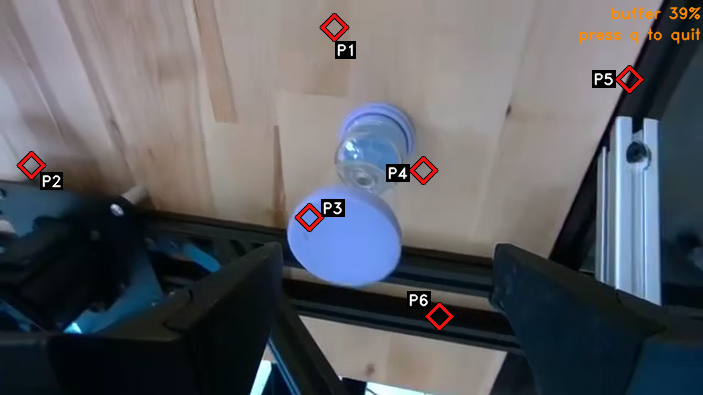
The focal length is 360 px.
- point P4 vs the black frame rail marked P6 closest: Point P4.
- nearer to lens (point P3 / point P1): Point P3.
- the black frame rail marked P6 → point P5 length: 0.190 m.
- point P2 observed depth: 0.286 m.
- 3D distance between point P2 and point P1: 0.278 m.
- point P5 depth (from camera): 0.174 m.
